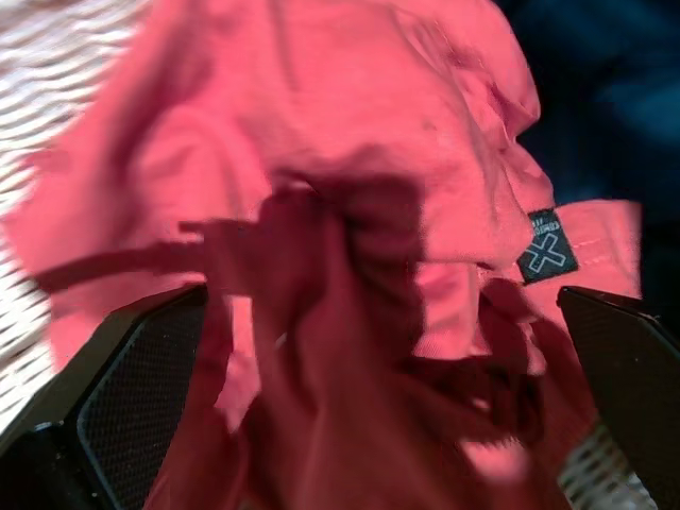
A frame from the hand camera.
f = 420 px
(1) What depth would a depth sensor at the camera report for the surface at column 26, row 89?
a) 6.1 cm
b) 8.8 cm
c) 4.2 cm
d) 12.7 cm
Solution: d)
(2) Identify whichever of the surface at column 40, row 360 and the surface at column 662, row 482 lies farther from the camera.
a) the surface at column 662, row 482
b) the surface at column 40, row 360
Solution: b)
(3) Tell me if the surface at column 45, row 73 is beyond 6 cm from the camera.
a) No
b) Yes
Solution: b)
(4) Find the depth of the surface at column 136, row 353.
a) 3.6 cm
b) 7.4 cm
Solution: b)
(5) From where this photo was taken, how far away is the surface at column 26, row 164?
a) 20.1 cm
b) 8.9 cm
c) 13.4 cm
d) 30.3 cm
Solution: c)
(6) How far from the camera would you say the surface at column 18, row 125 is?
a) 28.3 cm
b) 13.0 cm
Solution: b)
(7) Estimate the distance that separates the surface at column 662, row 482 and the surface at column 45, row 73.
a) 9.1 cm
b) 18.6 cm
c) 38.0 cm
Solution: b)
